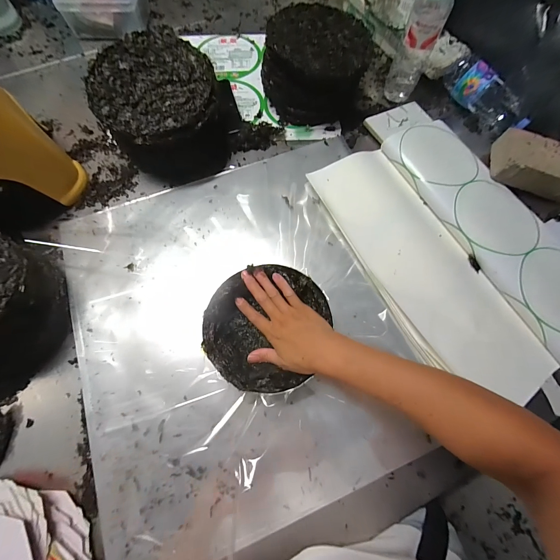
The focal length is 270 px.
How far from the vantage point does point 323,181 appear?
52.7cm

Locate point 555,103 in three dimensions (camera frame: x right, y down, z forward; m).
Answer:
(0.549, -0.352, 0.544)

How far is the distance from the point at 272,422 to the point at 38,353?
37.1 centimetres

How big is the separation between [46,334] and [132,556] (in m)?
0.324

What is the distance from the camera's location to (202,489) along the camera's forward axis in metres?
0.371

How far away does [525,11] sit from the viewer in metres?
0.529

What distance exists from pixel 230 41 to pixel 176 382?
80.2 centimetres

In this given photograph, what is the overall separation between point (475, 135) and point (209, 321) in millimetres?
698

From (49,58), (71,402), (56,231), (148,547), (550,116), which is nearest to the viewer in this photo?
(148,547)

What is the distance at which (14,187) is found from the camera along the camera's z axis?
0.540 m

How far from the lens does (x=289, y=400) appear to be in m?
0.410

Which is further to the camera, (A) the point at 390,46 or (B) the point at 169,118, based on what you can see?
(A) the point at 390,46

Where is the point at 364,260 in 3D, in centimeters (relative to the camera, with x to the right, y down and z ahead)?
(14.6, -3.3, 47.1)

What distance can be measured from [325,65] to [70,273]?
58.2 centimetres

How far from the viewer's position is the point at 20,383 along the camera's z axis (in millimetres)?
417

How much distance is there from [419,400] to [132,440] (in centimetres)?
38.5

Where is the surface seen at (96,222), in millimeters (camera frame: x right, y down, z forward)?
(-341, -108, 508)

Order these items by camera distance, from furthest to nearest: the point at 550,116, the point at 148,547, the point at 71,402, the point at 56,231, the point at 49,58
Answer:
the point at 49,58, the point at 550,116, the point at 56,231, the point at 71,402, the point at 148,547

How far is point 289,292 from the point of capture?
41.0 centimetres

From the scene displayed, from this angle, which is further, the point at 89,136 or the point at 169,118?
the point at 89,136

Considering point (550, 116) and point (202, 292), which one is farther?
point (550, 116)

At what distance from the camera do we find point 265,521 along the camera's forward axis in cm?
35.9

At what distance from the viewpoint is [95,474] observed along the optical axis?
0.376 metres
